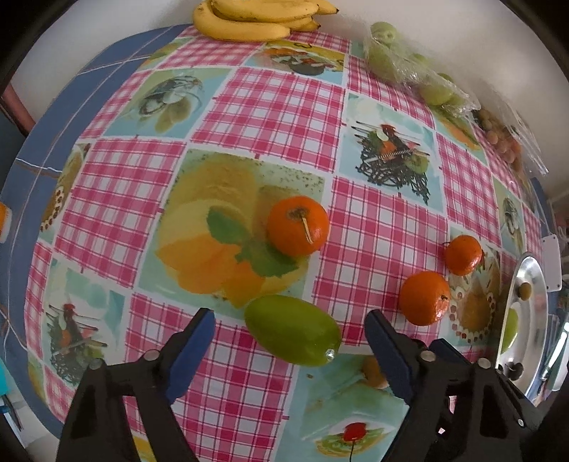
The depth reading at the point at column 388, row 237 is 0.155 meters.
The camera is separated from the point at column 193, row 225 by 0.139 meters.
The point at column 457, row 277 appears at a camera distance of 0.159 meters.
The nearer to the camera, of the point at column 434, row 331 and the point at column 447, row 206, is the point at column 434, row 331.
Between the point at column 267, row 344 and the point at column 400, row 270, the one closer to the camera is the point at column 267, row 344.
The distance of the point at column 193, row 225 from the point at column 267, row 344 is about 0.092 meters.
